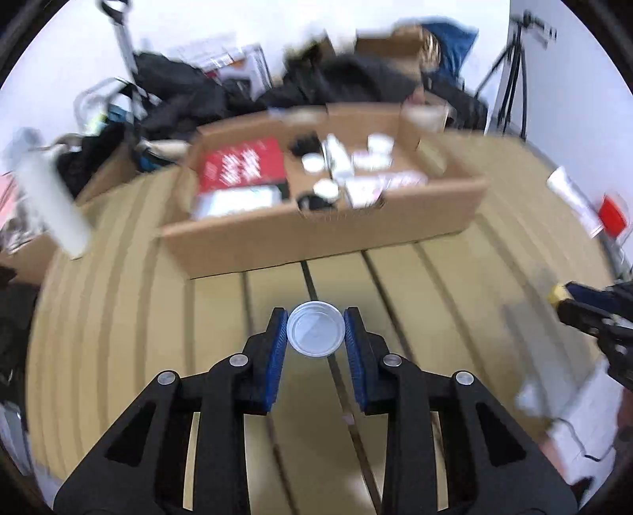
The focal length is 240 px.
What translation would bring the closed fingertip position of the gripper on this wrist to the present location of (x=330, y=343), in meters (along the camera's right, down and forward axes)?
(0.008, 0.010, -0.017)

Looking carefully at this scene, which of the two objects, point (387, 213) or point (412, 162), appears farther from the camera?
point (412, 162)

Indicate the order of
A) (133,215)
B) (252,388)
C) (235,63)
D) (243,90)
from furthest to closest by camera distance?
(243,90), (235,63), (133,215), (252,388)

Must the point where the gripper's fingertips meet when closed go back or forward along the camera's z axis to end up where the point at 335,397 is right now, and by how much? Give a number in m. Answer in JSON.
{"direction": "forward", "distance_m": 0.027}

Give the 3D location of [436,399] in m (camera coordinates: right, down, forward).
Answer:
(0.039, 0.048, 0.061)

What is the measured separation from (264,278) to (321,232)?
71 millimetres

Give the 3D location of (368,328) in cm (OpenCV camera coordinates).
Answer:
(4.5, 6.3, 19.1)

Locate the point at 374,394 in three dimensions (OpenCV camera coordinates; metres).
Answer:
(0.019, 0.044, 0.065)

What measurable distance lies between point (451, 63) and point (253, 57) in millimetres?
709

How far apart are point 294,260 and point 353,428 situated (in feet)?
0.503

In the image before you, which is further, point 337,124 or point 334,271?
point 337,124

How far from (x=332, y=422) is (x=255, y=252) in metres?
0.150

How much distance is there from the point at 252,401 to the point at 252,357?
2.0 centimetres

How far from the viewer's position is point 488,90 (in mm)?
770

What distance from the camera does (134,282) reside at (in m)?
0.225

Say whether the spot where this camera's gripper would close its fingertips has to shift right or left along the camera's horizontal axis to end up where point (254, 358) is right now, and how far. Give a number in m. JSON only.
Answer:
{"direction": "left", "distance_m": 0.022}

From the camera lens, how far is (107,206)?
327 millimetres

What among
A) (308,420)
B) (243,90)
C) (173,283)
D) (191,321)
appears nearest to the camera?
(308,420)

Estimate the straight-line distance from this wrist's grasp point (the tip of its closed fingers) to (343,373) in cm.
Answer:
7.3

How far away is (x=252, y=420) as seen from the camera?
0.480ft

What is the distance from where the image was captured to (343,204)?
0.900 feet

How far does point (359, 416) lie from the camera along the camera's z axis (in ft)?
0.482

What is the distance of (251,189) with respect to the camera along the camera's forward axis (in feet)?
0.796

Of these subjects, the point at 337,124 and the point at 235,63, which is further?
the point at 235,63

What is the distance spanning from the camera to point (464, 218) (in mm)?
236

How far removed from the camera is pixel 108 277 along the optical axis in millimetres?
229

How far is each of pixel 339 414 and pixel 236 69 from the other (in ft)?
2.889
